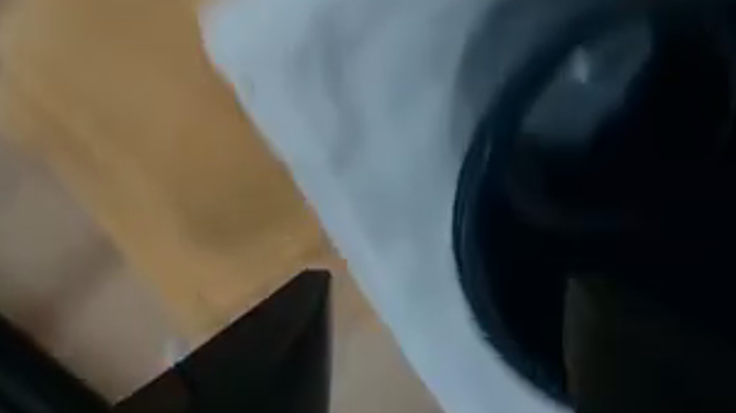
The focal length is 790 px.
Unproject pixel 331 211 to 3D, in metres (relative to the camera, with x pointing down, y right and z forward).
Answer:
(0.001, -0.011, 0.246)

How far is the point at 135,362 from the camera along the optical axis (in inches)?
11.52

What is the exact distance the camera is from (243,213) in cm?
24.6

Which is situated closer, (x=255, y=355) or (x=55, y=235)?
(x=255, y=355)

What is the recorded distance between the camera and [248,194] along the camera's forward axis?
0.795 ft

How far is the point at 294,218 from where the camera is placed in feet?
0.814

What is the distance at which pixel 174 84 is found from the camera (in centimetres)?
22.8

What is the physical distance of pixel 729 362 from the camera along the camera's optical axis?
0.076 metres

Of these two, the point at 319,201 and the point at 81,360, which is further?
the point at 81,360

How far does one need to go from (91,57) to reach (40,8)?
0.019 m

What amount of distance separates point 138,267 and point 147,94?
0.226ft

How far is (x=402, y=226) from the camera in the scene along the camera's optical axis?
0.250 m

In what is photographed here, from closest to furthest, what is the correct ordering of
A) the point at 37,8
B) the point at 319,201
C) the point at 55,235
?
the point at 37,8
the point at 319,201
the point at 55,235

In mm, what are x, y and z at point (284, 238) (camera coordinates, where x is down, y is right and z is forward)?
(10, -26, 252)

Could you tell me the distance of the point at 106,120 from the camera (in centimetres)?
23.0

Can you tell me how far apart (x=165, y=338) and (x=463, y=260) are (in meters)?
0.163

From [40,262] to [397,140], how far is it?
0.447 feet

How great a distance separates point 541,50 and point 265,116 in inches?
4.25

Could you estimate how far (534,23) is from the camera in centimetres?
22.3

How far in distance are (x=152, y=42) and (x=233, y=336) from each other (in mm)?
159

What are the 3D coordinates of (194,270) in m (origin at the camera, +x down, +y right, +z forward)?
(0.020, -0.056, 0.259)

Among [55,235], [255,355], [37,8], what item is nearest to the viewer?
[255,355]
